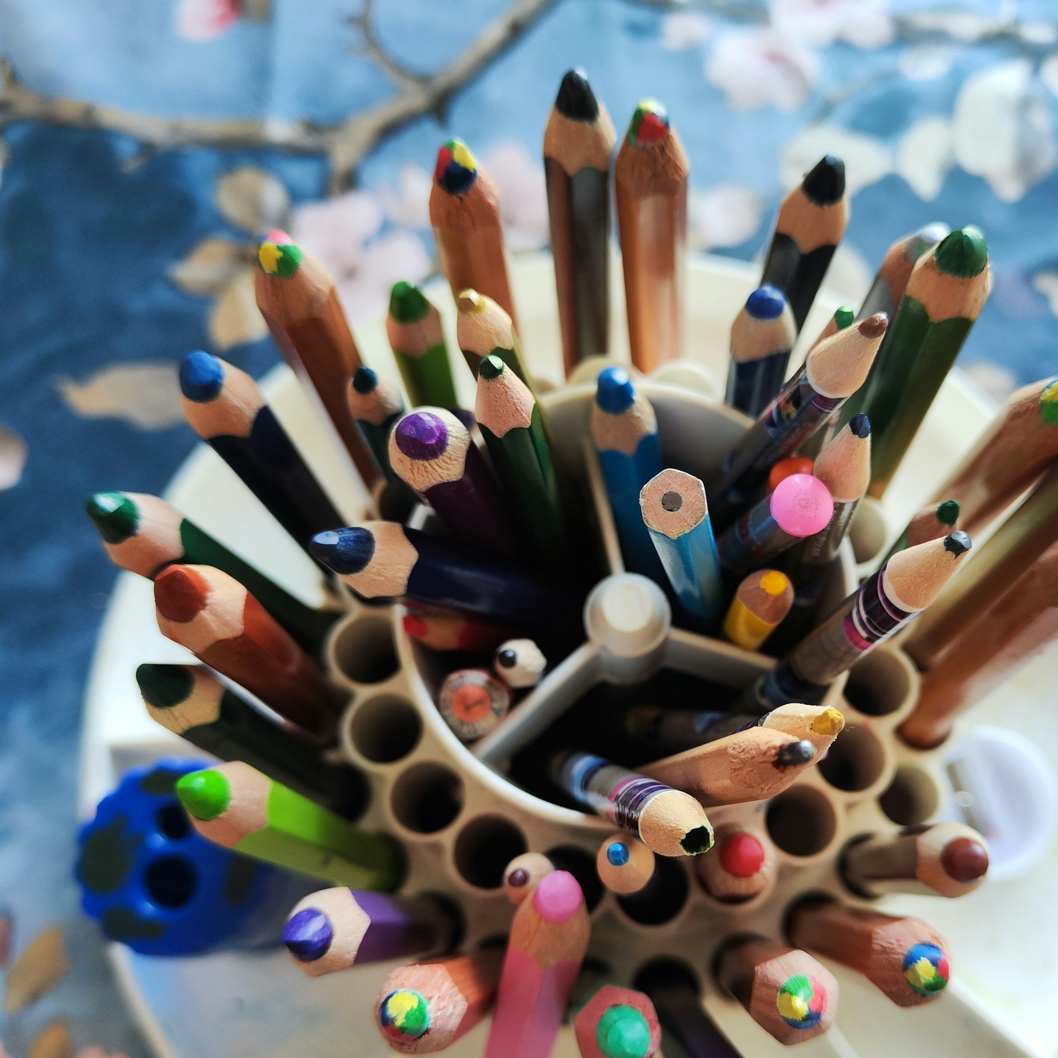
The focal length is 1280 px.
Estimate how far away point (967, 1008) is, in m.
0.243
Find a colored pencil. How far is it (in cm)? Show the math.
Position in the image: (581, 215)
Endpoints: (571, 372), (577, 69)
Size in pixels = √((577 - 571)² + (372 - 69)²) = 303 px
Physical size ≈ 5.1 cm
Distance from the camera = focal length · physical size / size in pixels = 1280 · 5.1 / 303 = 21.5 cm
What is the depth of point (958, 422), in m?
0.281
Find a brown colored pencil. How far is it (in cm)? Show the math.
Position in the image: (654, 233)
Endpoints: (651, 100), (654, 367)
Size in pixels = √((654 - 651)² + (367 - 100)²) = 267 px
Physical size ≈ 4.4 cm
Distance from the camera = focal length · physical size / size in pixels = 1280 · 4.4 / 267 = 21.1 cm
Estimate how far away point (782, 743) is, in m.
0.162
